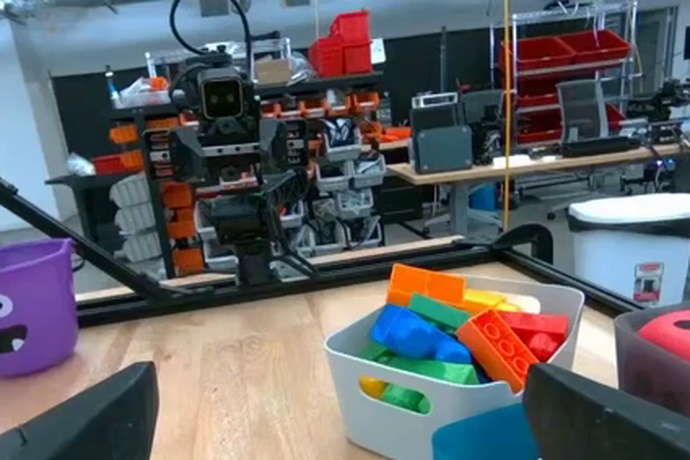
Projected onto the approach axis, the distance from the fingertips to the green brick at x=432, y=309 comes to 28.3 cm.
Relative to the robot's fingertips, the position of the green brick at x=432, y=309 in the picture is higher.
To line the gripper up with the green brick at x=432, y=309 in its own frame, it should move 9.2 cm right and 9.7 cm down.
